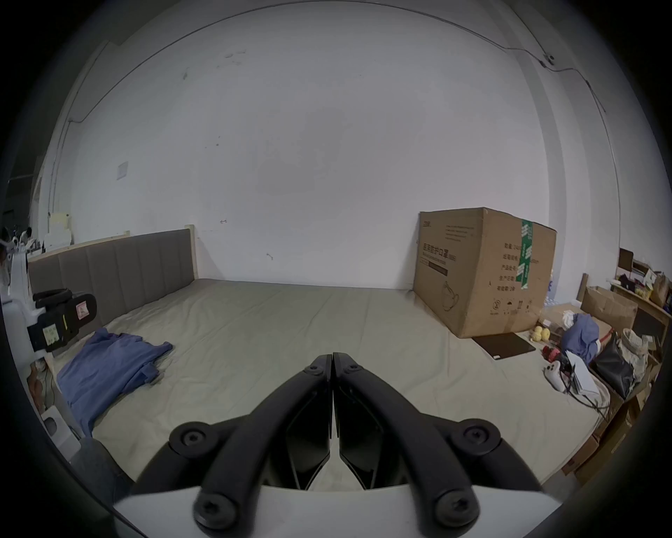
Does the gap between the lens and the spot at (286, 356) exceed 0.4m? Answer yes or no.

Yes.

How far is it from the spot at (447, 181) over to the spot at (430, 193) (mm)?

153mm.

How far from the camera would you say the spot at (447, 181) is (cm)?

106.7cm.

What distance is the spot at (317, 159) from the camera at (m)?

1.071m.

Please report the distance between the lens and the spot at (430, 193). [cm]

109.5cm.

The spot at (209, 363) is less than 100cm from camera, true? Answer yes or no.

Yes.

